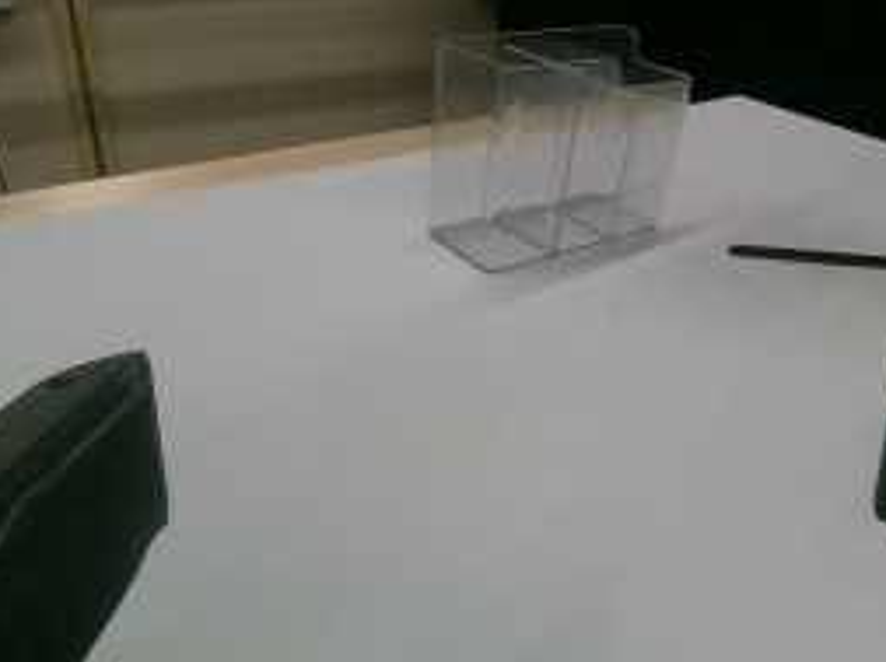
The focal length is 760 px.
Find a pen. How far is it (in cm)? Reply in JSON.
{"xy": [758, 250], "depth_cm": 40.9}
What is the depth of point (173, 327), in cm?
31.4
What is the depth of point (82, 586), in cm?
7.2
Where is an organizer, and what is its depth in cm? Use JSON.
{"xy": [562, 113], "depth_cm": 34.6}
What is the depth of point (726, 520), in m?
0.24
